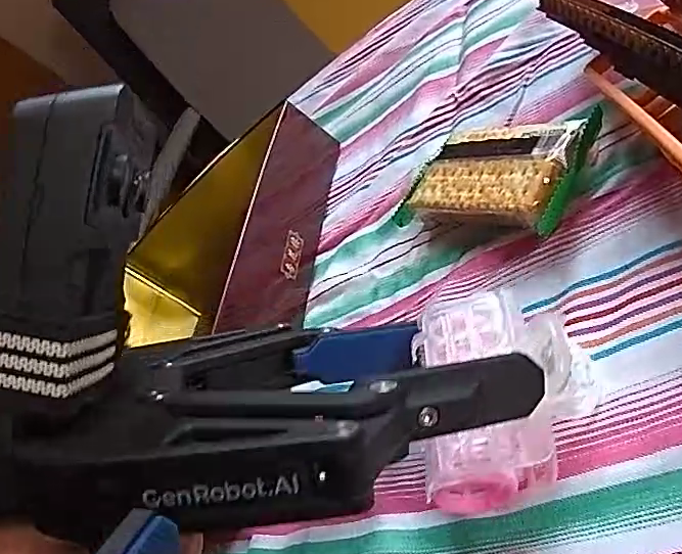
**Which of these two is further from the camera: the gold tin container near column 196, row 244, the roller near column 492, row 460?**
gold tin container

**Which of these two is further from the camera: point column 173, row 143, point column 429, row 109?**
point column 173, row 143

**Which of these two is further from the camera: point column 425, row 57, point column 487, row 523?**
point column 425, row 57

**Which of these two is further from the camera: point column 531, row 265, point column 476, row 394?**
point column 531, row 265

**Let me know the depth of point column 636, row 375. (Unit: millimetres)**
173

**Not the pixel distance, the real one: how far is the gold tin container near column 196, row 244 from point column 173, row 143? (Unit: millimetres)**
848

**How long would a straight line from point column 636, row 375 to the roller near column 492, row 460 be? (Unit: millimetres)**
51

